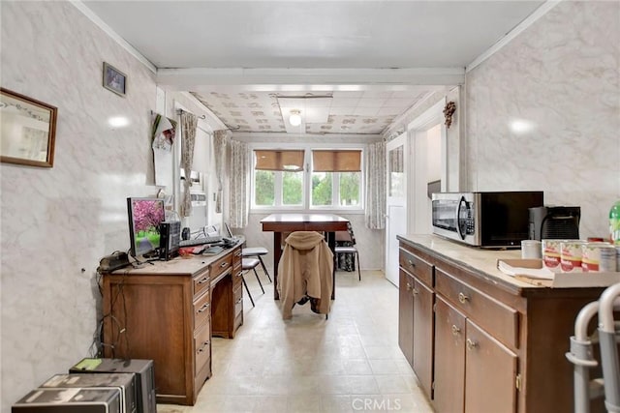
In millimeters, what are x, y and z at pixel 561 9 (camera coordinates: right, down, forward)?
(1355, -1065, 1674)

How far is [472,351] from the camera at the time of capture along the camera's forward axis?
1.37 metres

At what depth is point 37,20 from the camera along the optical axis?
1.52 metres

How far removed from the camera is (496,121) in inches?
89.3

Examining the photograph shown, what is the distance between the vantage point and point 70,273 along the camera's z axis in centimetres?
175

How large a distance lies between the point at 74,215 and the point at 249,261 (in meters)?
2.33

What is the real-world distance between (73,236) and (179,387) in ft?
3.60

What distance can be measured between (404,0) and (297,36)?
28.6 inches

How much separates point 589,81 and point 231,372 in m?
2.79

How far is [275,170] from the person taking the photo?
5562 millimetres

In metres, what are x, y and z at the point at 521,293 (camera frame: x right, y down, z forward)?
(0.69, 0.29, 1.02)

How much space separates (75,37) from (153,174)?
1.15 m

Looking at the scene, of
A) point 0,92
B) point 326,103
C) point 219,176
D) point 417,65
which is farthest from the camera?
point 219,176

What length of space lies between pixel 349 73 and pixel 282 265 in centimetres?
193

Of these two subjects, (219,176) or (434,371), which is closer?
(434,371)

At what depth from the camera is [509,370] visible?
3.63ft

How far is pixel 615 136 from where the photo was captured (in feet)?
4.55

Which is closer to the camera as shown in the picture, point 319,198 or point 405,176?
point 405,176

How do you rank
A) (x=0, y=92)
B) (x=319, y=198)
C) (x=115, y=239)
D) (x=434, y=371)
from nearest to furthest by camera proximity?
1. (x=0, y=92)
2. (x=434, y=371)
3. (x=115, y=239)
4. (x=319, y=198)

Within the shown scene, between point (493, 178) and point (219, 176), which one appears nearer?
point (493, 178)

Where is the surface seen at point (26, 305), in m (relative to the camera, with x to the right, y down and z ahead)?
(-1.33, 0.47, 1.46)

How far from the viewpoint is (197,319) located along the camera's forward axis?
6.51 feet

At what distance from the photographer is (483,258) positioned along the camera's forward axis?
1.51m
